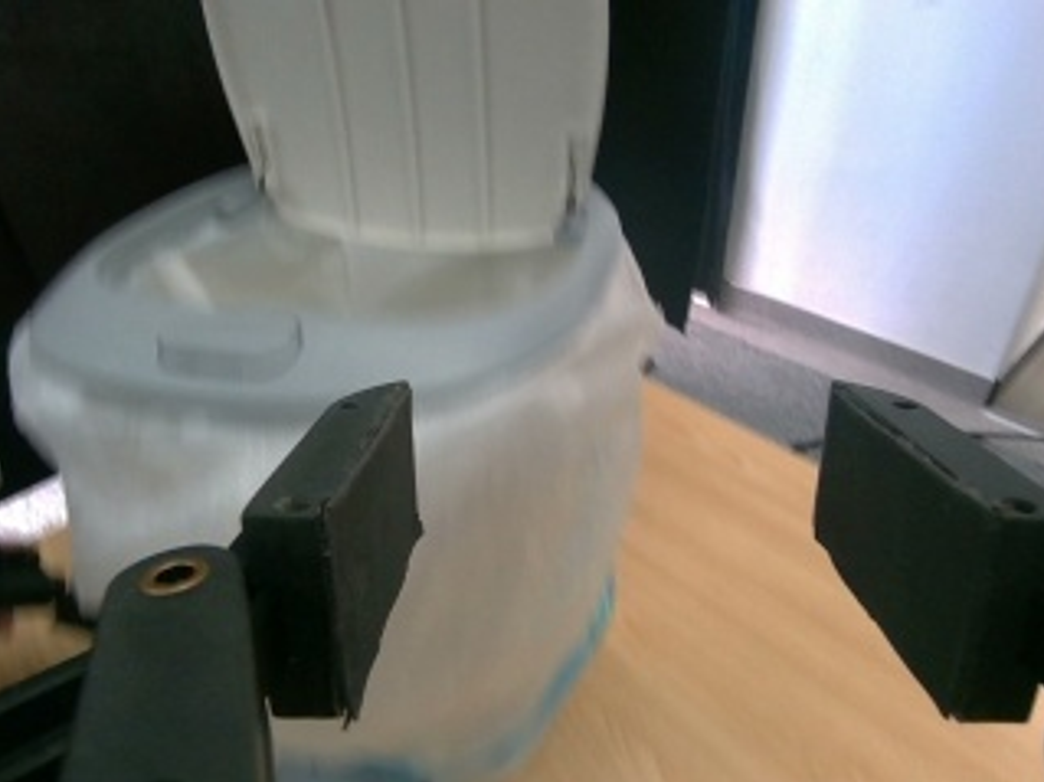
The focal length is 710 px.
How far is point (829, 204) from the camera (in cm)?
171.6
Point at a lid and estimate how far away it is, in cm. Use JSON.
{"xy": [270, 286], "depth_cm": 31.3}
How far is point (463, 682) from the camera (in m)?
0.245
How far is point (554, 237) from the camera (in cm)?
31.5
